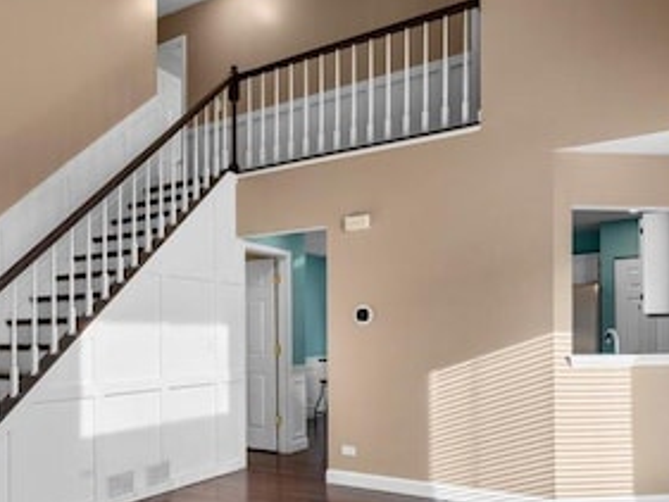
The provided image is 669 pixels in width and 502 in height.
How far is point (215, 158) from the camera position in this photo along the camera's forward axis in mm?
6696

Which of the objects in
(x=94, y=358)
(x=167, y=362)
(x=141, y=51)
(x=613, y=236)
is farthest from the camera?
(x=613, y=236)

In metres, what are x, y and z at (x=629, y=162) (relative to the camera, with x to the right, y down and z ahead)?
(2.02, -0.58, 5.26)

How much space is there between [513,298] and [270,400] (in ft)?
9.88

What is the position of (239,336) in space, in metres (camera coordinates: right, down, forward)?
(-0.96, 0.85, 6.13)

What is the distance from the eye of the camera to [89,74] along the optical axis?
621cm

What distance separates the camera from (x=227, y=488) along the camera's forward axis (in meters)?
5.13

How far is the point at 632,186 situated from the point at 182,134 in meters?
4.05

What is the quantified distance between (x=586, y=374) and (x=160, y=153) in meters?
4.30

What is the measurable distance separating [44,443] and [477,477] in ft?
10.5

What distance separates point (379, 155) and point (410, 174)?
334 millimetres

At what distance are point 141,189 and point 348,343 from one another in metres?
2.61

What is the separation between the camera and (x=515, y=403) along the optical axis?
4949 millimetres

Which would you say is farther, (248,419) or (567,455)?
(248,419)

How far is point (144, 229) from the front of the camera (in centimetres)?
573

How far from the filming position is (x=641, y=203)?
5236mm

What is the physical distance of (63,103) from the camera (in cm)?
585

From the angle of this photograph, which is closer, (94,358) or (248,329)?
(94,358)

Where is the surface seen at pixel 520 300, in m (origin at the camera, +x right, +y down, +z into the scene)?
(1.28, 0.40, 5.02)

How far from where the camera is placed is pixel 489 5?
17.6 ft

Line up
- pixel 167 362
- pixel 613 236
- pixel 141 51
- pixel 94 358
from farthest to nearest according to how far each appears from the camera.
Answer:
pixel 613 236 > pixel 141 51 > pixel 167 362 > pixel 94 358

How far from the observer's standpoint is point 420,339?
5.30m

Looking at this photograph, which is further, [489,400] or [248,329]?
[248,329]
